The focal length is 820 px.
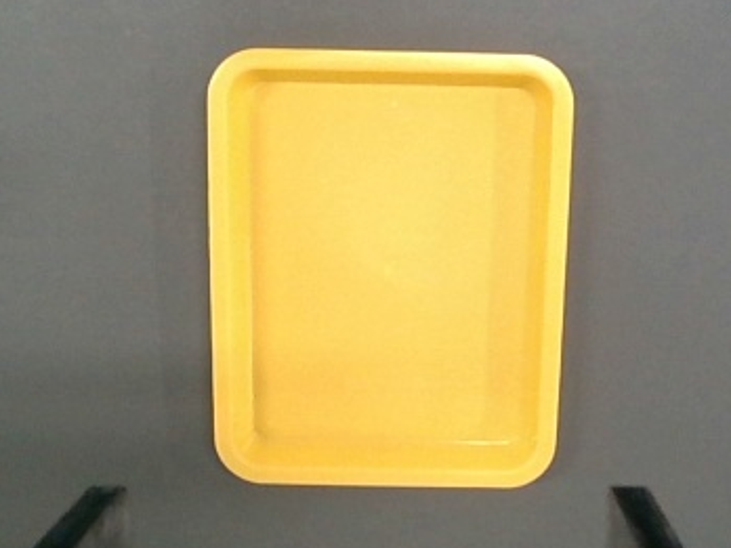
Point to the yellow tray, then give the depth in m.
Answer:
(393,265), 0.638 m

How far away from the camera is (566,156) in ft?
1.923

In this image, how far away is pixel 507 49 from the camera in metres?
0.600

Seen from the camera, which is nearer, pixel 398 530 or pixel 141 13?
pixel 141 13

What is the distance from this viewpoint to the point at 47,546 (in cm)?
13.3

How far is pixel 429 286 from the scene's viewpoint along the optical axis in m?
0.641

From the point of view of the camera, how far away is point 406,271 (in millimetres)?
639

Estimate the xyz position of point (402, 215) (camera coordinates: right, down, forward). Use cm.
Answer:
(2.9, -4.6, 62.9)

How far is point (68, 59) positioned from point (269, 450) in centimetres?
34.3

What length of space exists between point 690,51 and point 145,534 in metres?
0.586

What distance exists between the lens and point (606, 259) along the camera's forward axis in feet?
2.066

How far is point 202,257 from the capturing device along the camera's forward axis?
64.7 cm

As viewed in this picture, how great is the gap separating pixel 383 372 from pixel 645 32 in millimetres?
333

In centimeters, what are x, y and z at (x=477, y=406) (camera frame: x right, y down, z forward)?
(9.2, 10.7, 66.1)

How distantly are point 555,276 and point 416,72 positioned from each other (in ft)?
0.602

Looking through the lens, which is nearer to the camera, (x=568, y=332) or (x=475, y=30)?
(x=475, y=30)

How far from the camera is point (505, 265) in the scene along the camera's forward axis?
0.634m

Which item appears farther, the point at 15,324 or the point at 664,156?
the point at 15,324
